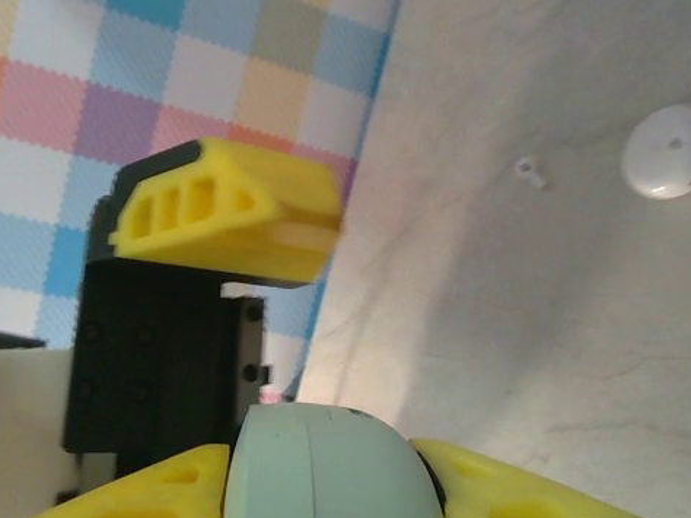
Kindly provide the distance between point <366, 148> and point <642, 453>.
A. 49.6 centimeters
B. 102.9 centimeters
A
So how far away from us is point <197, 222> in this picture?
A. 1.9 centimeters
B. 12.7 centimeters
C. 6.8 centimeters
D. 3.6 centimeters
B
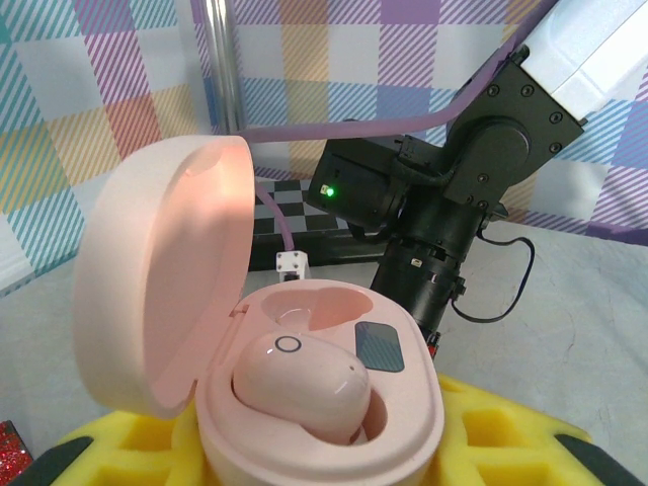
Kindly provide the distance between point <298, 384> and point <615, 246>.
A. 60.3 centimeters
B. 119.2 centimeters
A
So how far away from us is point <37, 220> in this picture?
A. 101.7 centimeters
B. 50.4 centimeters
B
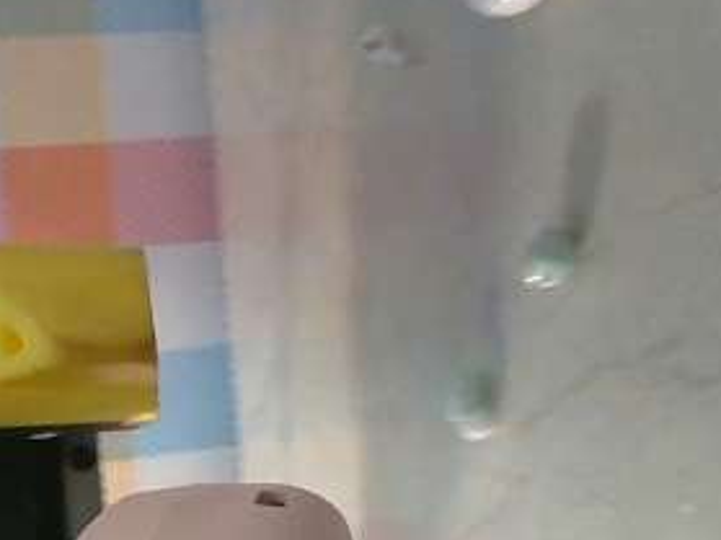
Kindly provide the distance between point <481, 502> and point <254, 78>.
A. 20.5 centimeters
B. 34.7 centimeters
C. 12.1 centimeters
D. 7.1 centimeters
B
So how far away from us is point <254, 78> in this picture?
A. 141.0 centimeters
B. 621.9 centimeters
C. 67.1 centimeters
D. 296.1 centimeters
C
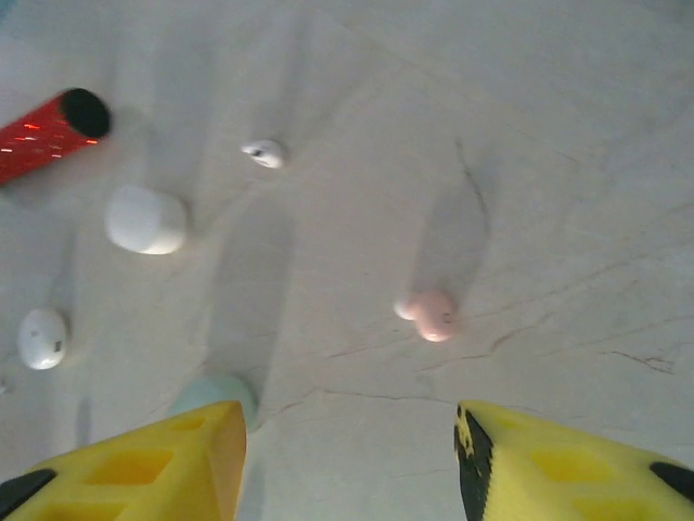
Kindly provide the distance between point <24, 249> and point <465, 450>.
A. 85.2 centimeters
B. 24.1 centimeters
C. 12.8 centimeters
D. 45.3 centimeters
D
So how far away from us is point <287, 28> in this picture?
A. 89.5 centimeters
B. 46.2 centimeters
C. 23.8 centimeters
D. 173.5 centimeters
C
